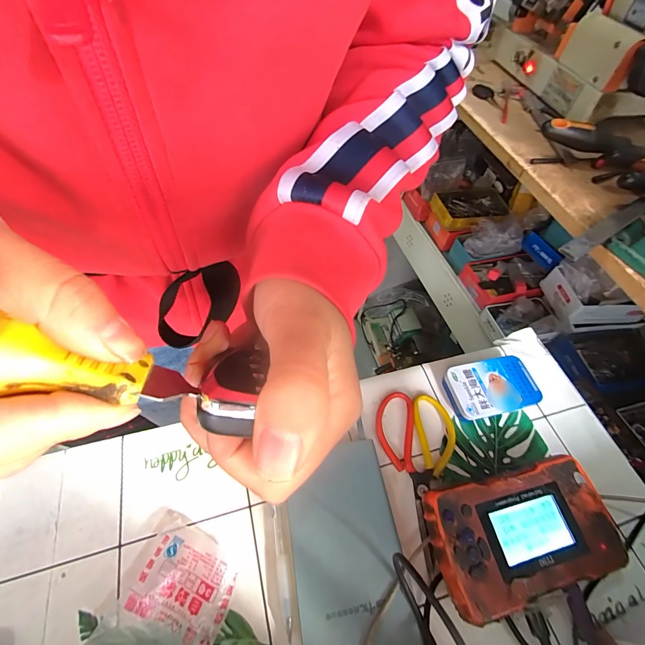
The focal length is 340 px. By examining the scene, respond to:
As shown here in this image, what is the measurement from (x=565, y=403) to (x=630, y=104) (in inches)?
16.81

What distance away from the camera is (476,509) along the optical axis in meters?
0.306

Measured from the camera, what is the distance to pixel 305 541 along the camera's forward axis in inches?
12.34

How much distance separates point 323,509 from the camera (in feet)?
1.076

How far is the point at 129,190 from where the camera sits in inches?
5.21

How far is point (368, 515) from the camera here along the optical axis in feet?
1.069

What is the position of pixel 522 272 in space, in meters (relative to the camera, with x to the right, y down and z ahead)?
(0.400, -0.101, 0.684)

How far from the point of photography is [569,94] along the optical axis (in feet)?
1.628

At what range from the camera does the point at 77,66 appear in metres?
0.100

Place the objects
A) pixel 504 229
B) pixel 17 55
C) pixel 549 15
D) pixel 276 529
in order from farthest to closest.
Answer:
pixel 504 229, pixel 549 15, pixel 276 529, pixel 17 55

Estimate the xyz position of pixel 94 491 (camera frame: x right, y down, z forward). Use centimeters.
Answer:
(-22.5, 16.6, 33.5)

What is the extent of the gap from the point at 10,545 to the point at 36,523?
2.2 cm

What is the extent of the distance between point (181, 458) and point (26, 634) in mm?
163

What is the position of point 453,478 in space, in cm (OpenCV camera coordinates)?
(13.8, 16.5, 36.1)

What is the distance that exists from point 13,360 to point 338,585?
31.5cm

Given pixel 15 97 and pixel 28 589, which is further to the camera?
pixel 28 589

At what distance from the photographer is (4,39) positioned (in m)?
0.088

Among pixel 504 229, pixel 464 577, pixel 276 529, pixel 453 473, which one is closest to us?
pixel 464 577

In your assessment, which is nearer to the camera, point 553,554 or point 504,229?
point 553,554

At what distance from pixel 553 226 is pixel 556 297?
149mm

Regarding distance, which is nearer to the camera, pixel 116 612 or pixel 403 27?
pixel 403 27

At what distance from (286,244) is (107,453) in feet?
1.124

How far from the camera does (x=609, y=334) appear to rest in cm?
65.2
